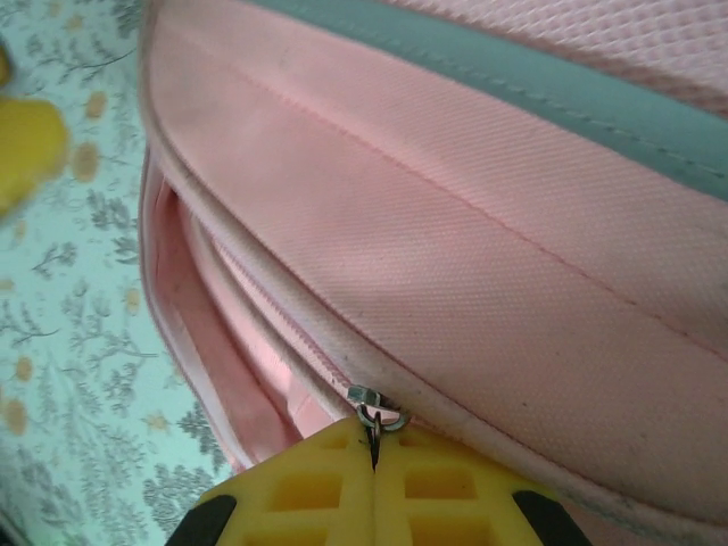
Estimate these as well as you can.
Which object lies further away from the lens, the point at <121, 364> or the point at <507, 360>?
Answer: the point at <121, 364>
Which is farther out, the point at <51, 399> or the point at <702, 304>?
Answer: the point at <51, 399>
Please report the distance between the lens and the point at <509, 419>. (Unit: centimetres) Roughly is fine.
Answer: 8 cm
